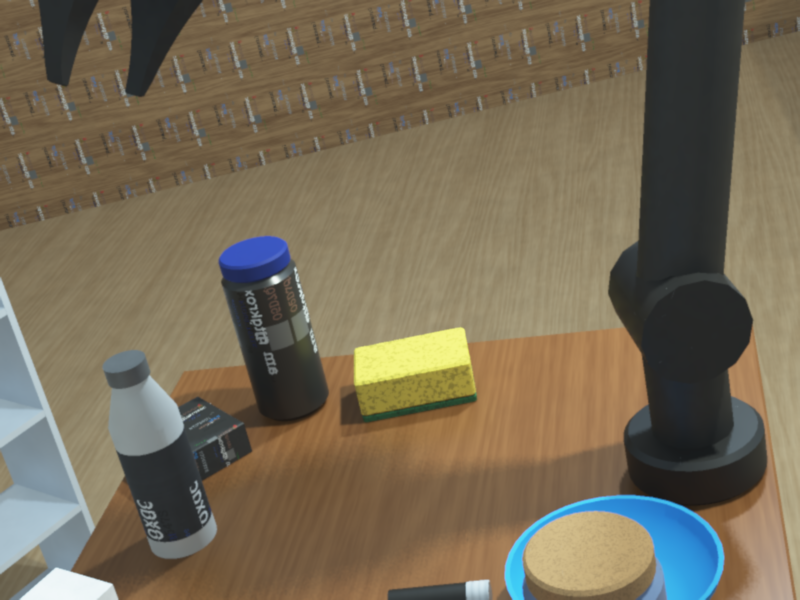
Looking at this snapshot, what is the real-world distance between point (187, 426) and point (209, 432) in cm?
2.5

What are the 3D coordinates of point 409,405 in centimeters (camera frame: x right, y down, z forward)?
(0.8, 8.4, 105.7)

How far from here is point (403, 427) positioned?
1.046m

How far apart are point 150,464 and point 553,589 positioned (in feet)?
1.222

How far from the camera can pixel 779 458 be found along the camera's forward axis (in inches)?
83.89

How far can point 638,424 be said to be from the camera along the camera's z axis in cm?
92.1

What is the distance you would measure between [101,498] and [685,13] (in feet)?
6.236

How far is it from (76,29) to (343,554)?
40.5cm

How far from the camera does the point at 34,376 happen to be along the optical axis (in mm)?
1978

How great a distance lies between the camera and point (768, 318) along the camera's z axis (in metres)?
2.525

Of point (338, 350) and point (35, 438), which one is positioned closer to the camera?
point (35, 438)

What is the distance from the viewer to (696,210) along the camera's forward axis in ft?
2.648

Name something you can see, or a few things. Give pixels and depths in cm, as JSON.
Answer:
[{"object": "sponge", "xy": [413, 375], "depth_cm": 104.5}]

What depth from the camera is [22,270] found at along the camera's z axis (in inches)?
138.71

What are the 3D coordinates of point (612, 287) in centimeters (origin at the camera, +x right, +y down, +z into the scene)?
(14.3, -0.8, 88.8)

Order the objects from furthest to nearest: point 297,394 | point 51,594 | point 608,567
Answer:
point 297,394
point 51,594
point 608,567

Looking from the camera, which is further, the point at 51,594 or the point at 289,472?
the point at 289,472

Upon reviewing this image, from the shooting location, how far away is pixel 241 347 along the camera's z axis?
1.071 meters
